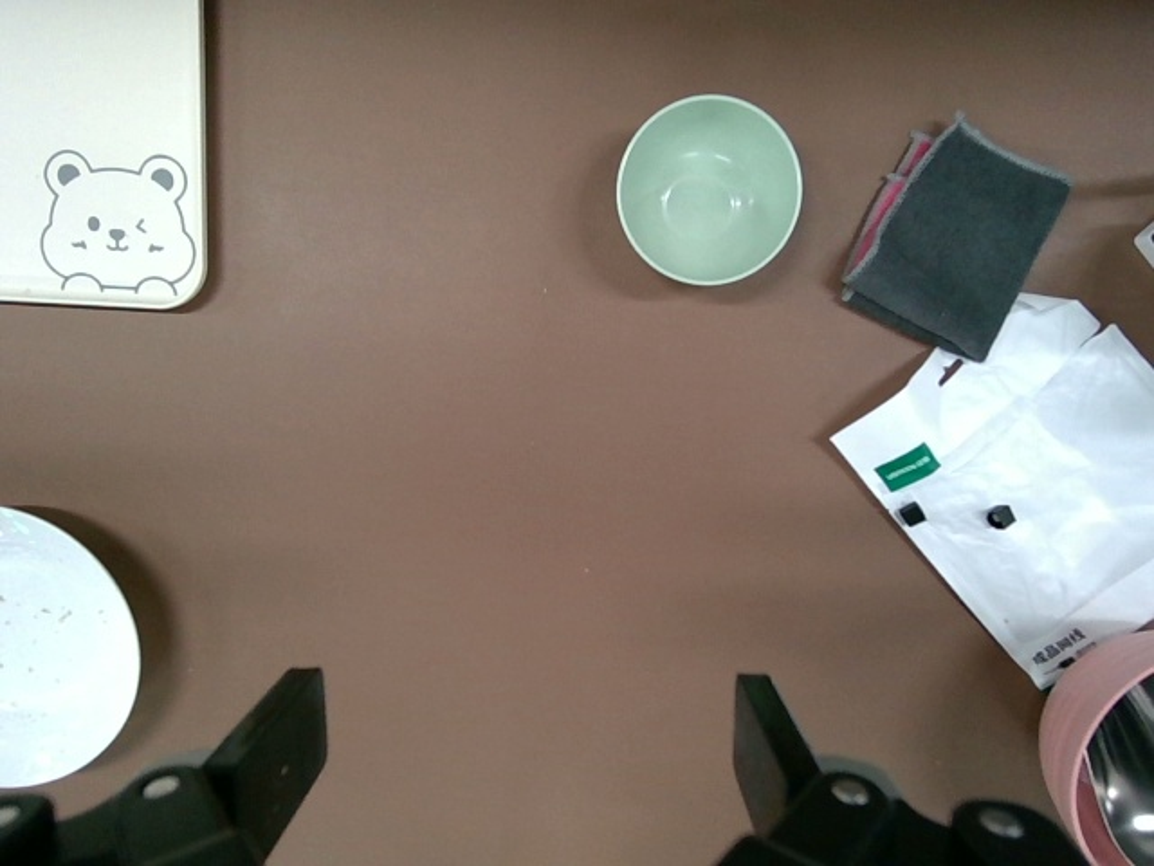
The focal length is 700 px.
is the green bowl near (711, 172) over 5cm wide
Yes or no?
Yes
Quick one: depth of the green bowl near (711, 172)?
48.9cm
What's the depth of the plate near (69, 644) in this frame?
54.9cm
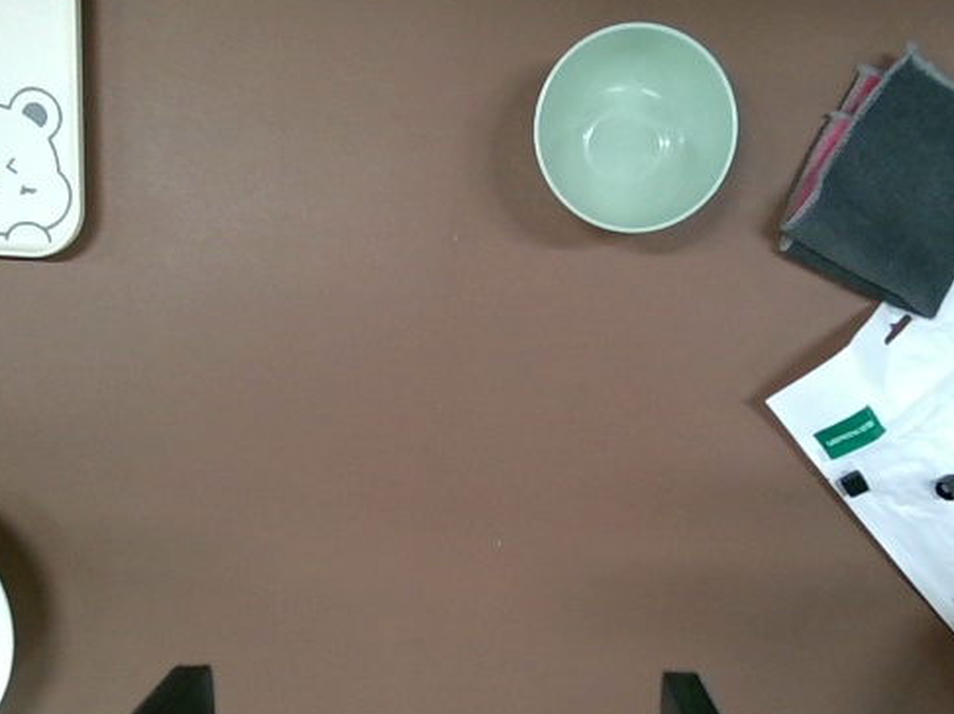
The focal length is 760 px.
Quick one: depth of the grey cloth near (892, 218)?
48.9cm
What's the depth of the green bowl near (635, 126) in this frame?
48.9cm
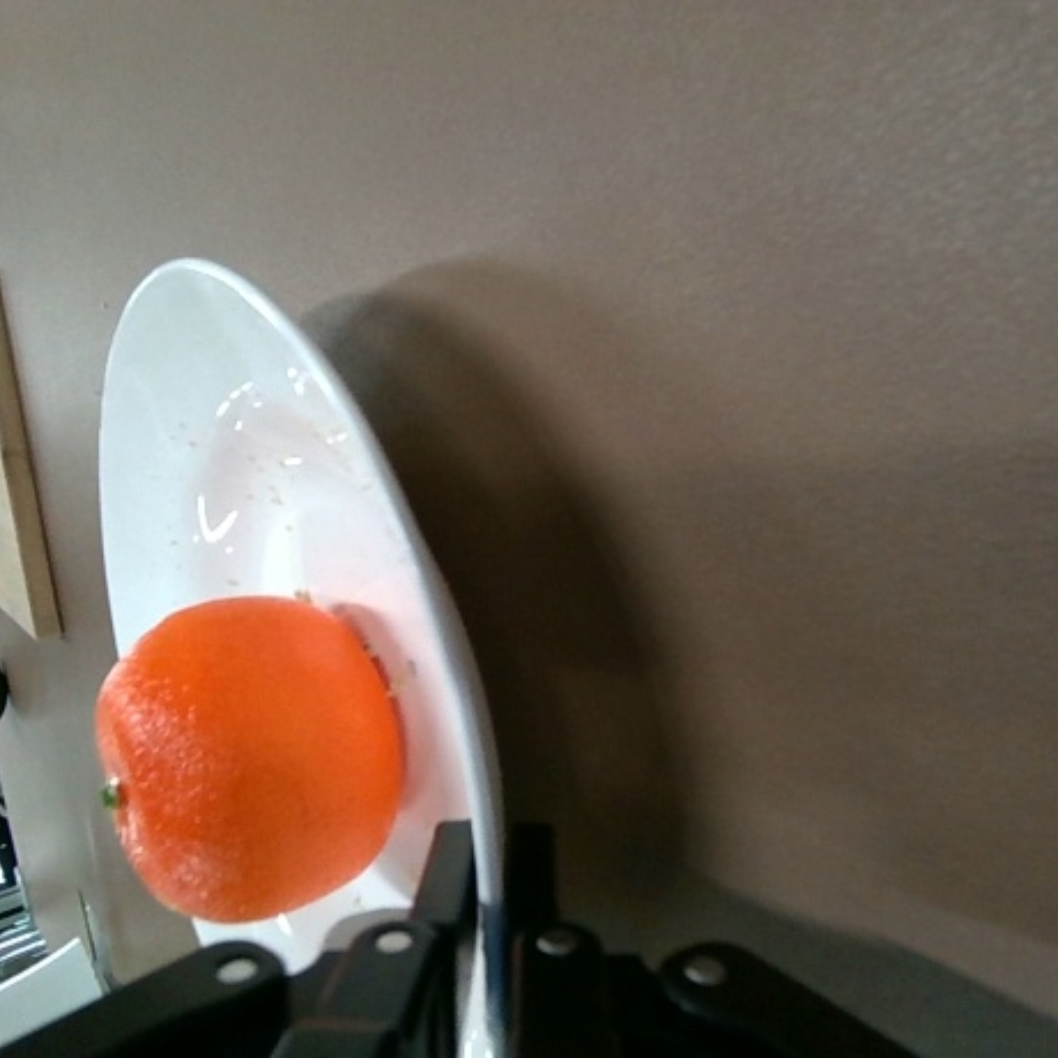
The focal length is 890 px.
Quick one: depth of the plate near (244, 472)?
23.5cm
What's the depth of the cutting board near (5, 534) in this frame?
62.1cm
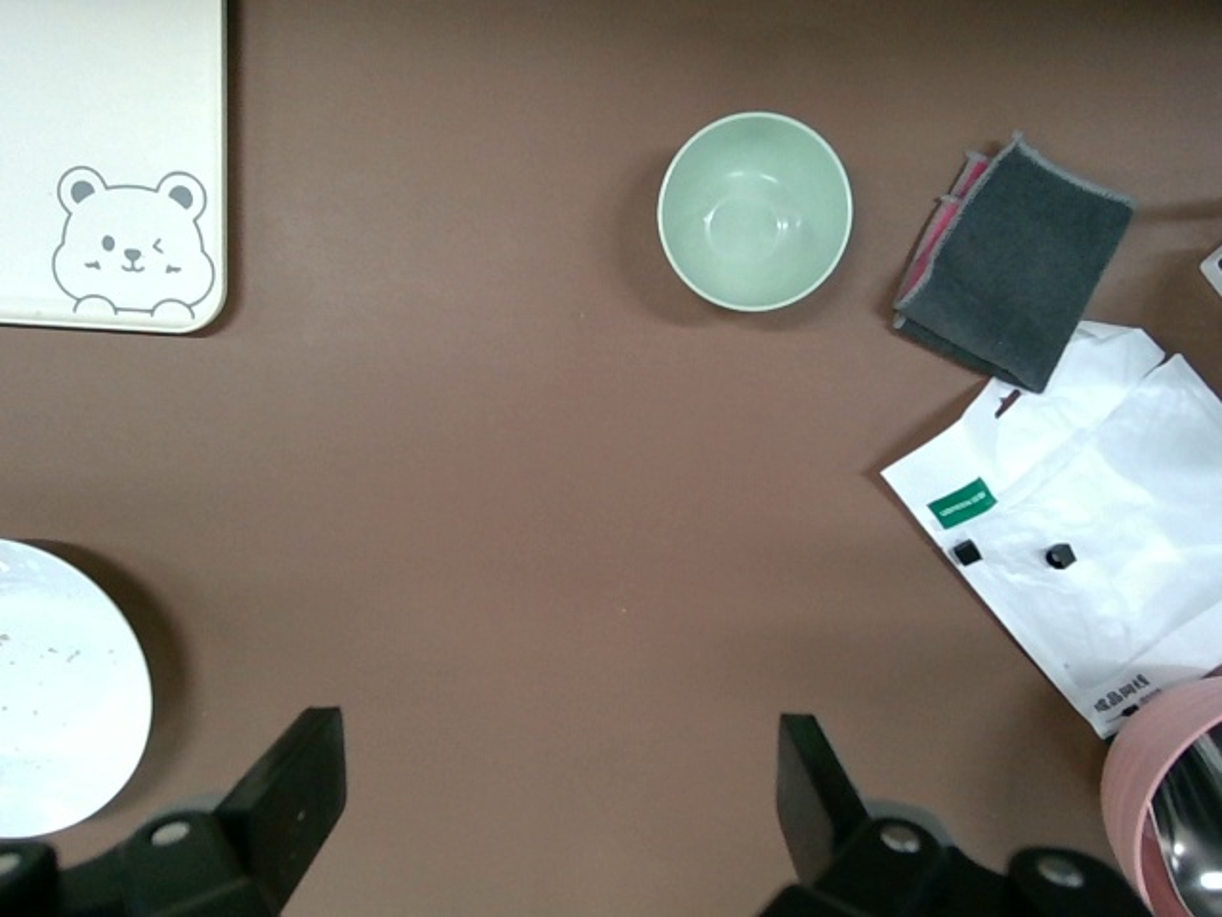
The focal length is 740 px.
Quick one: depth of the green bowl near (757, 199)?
49.6cm
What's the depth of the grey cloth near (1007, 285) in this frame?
49.5cm
